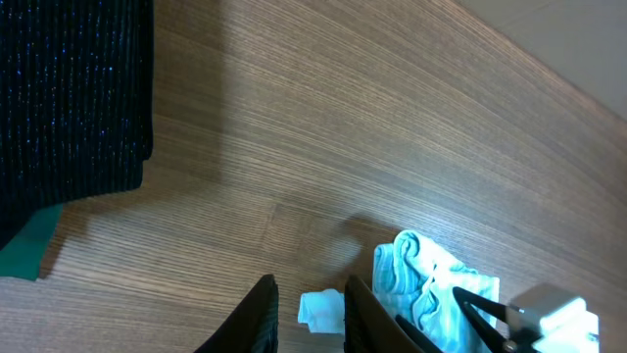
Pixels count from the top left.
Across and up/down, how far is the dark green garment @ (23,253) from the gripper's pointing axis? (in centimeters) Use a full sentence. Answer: Move the gripper 19.2 cm to the left and 6.4 cm down.
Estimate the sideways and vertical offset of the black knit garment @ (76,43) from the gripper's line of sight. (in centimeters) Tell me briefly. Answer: Approximately 9.1 cm to the left and 6.5 cm up.
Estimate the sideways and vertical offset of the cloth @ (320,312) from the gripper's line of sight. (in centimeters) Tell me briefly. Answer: Approximately 0.7 cm to the right and 16.1 cm down.
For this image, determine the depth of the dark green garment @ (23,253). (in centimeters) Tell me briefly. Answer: 20.8 cm or so.
